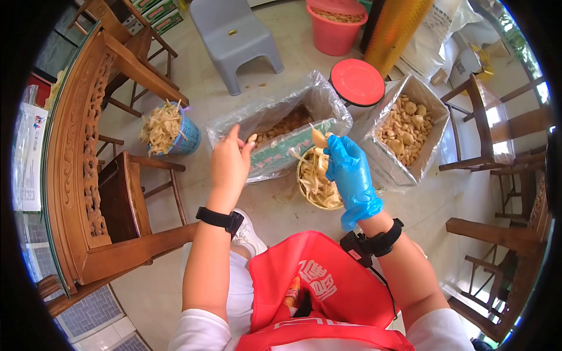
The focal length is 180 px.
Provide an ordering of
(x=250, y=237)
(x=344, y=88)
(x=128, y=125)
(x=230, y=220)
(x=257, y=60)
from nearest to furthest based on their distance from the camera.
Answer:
(x=230, y=220) < (x=344, y=88) < (x=250, y=237) < (x=257, y=60) < (x=128, y=125)

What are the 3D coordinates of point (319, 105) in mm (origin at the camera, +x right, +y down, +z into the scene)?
(116, -233, 569)

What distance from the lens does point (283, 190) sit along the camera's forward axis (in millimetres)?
800

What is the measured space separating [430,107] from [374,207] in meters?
0.654

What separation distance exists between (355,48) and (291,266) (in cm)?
113.4

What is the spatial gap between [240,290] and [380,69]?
1.034 m

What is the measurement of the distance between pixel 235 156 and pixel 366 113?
0.525 m

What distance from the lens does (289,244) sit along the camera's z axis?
478mm

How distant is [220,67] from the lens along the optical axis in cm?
64.6

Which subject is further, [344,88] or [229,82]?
[229,82]

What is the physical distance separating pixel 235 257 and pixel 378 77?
794 mm

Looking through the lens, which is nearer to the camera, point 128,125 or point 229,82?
point 229,82

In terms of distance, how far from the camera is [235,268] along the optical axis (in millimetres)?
367

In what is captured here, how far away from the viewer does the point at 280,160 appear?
0.574 meters

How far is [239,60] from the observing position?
0.644 meters

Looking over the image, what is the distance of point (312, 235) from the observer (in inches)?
20.20

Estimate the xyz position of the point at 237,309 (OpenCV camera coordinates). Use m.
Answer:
(-0.103, 0.292, 0.295)

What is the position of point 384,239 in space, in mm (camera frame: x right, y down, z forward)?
(143, 94, 218)

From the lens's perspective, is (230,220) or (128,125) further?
(128,125)

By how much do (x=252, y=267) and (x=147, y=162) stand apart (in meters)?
0.576

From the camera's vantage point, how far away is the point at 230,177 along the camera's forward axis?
286 mm

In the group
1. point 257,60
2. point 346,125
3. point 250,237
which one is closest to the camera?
point 346,125

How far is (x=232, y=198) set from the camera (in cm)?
28.3
